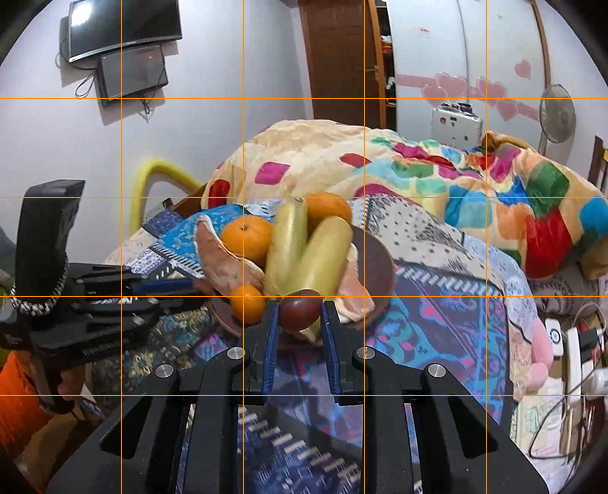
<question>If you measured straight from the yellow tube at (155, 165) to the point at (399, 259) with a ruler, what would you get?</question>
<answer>approx. 51.8 inches</answer>
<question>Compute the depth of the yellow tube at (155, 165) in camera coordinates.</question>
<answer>approx. 42.4 inches</answer>
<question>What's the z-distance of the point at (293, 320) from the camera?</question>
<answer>approx. 4.5 inches</answer>
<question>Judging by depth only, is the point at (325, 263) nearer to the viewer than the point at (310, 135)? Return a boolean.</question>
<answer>true</answer>
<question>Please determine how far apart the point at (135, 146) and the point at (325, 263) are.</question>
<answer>approx. 52.1 inches</answer>
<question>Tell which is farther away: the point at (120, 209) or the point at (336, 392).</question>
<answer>the point at (120, 209)</answer>
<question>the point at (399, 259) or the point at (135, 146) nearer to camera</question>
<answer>the point at (399, 259)</answer>
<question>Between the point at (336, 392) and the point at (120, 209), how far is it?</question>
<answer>approx. 53.2 inches</answer>
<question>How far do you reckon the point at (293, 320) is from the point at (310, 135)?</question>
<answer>approx. 30.3 inches</answer>
